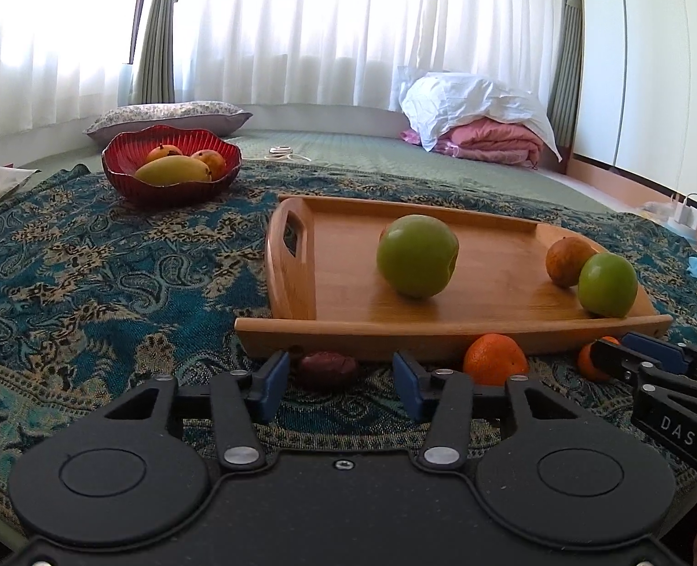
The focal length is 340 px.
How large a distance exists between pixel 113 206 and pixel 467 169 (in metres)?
0.98

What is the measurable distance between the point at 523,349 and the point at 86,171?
0.84 m

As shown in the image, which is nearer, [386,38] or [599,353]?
[599,353]

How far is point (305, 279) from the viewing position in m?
0.24

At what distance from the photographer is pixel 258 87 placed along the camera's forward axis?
147.0 cm

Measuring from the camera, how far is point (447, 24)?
1.33 m

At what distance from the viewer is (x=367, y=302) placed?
23.6cm

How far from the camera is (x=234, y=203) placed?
1.361ft

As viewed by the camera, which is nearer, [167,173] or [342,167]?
[167,173]

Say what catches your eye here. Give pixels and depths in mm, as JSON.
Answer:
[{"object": "dark fruit", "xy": [329, 369], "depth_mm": 164}]

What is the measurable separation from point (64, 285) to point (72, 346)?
0.308 ft

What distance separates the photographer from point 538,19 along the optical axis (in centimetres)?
125.9

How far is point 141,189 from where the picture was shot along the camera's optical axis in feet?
1.18

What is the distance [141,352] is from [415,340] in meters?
0.15

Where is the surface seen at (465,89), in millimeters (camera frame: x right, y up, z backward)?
(520, 845, -1265)

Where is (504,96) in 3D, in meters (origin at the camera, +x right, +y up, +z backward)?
(0.711, 0.838, -1.259)

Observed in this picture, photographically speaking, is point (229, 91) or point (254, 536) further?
point (229, 91)

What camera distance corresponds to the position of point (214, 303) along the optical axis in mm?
214
